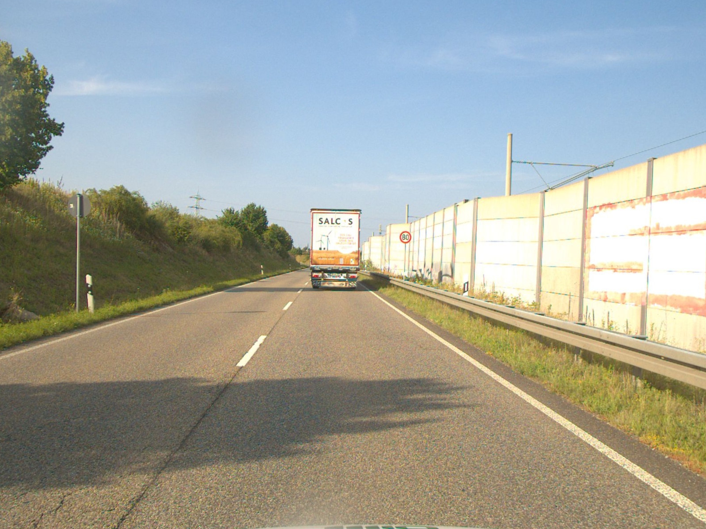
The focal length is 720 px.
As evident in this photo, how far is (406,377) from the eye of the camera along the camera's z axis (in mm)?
9548

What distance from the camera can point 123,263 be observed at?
34.4 m

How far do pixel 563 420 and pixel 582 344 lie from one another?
9.33ft

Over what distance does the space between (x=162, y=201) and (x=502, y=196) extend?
1310 inches

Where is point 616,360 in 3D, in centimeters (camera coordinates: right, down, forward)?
(357, 124, 974)

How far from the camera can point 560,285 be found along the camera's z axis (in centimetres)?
2807

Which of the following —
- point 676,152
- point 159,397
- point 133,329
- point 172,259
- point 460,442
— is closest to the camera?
point 460,442

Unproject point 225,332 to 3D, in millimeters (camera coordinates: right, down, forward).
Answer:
(-2717, 1371, 15177)

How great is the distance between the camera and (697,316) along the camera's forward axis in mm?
17833

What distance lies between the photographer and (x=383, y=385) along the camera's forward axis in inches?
352

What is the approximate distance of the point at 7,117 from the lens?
91.3ft

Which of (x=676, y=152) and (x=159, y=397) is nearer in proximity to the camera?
(x=159, y=397)

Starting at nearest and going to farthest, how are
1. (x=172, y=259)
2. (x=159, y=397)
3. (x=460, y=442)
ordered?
1. (x=460, y=442)
2. (x=159, y=397)
3. (x=172, y=259)

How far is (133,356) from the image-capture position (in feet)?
36.5

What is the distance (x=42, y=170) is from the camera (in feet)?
98.8

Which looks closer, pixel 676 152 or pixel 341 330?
pixel 341 330

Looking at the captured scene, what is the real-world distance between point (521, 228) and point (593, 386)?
947 inches

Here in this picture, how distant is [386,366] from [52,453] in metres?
5.75

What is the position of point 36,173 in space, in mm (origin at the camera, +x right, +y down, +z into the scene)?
(-13398, -3681, 30073)

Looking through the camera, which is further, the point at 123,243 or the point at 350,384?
the point at 123,243

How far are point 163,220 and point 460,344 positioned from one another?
4699 cm

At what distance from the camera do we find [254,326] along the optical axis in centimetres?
1658

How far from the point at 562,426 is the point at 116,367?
20.5 feet
